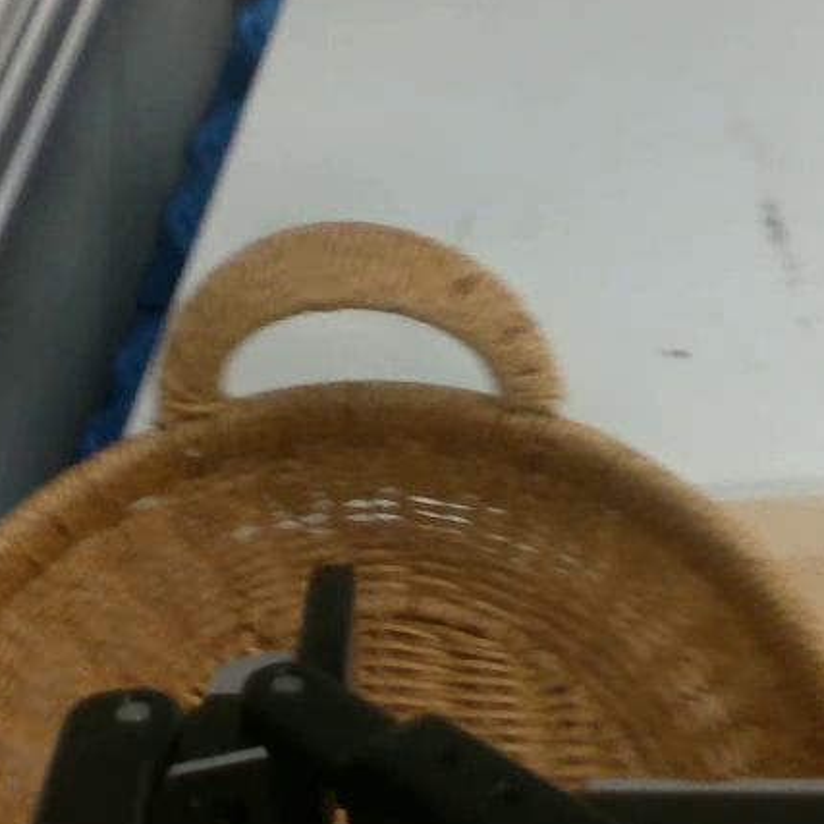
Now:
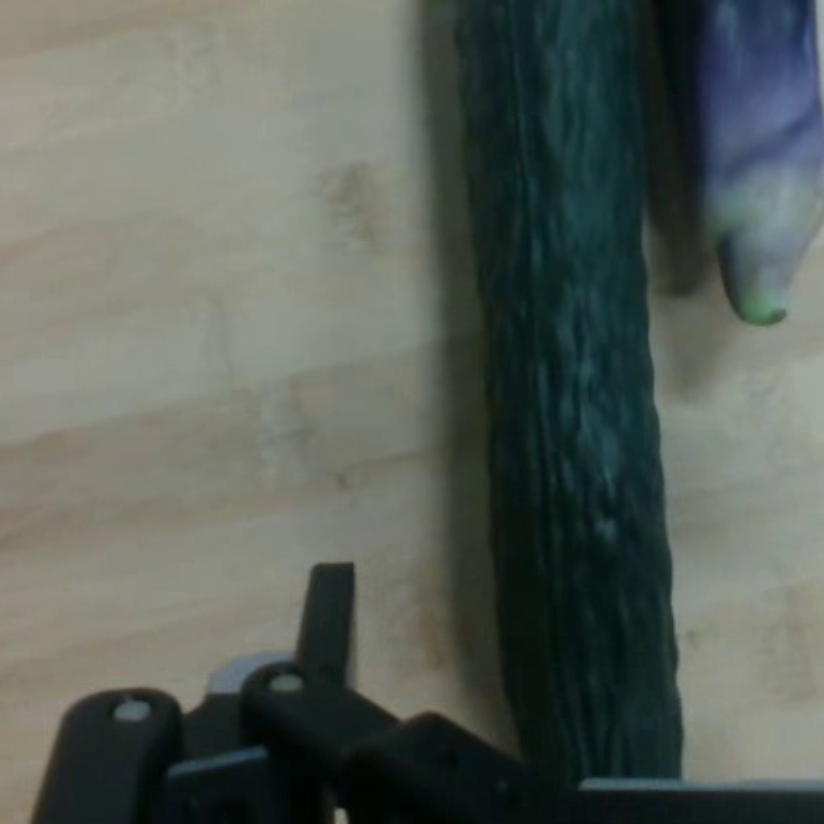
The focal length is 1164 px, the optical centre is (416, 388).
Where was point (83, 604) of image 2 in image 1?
out of view
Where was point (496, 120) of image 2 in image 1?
out of view
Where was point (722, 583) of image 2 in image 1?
out of view
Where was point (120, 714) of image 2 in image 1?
on the gripper
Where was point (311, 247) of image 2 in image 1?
out of view
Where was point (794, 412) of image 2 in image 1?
out of view
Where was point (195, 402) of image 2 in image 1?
out of view
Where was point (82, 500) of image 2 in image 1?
out of view
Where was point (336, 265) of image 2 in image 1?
out of view
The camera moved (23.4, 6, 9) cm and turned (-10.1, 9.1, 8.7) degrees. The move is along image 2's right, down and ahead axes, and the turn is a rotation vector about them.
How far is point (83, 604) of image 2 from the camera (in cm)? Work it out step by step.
Match in image 1: out of view, so can't triangulate
Depth ≈ 25.0 cm
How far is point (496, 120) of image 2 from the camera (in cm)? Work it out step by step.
Match in image 1: out of view, so can't triangulate
Depth ≈ 24.5 cm
